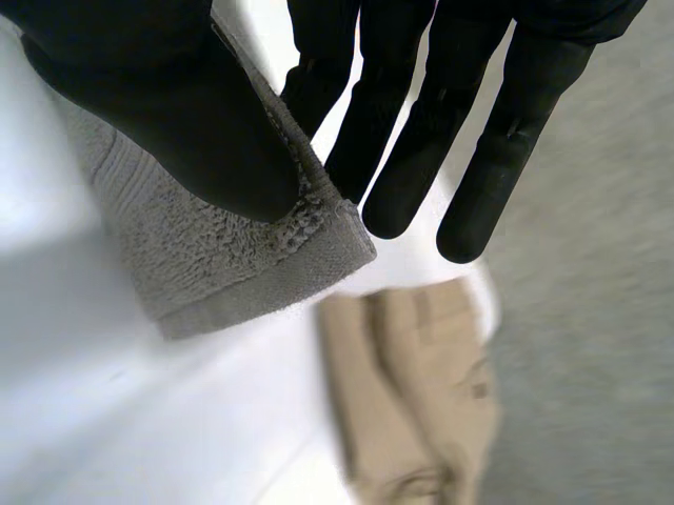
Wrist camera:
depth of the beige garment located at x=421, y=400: 363 mm
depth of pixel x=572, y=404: 730 mm
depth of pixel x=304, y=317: 387 mm
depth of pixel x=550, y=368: 732 mm
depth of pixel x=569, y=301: 673 mm
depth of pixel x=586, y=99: 568 mm
